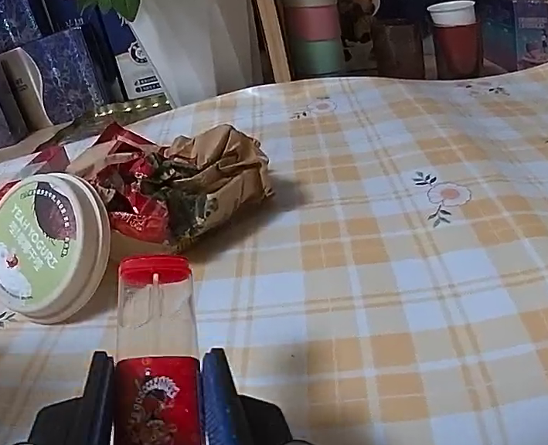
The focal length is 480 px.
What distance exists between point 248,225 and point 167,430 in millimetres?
218

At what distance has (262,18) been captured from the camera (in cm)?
50.2

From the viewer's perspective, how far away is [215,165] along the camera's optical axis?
0.926 feet

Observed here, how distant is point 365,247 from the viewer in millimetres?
271

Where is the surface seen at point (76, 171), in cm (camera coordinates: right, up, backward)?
(-13.1, 3.5, -29.8)

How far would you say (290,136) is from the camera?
1.454ft

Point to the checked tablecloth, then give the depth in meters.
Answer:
[466,296], 0.223 meters

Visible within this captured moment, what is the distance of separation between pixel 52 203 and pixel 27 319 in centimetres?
7.4

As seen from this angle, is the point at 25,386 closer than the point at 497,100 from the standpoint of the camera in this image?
Yes

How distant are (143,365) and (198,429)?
0.81 inches

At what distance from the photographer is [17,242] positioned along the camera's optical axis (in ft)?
0.796

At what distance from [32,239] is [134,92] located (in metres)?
0.628

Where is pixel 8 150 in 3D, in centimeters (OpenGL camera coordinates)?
(-45.7, 13.4, -73.2)

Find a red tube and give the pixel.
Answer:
(154, 312)

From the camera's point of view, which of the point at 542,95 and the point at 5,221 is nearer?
the point at 5,221

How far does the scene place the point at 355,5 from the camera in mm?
676

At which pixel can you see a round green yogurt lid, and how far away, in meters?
(48, 246), 0.235 meters

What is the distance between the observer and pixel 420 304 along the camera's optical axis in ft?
0.733

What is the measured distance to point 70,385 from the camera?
20.2cm

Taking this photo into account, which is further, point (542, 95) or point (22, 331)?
point (542, 95)
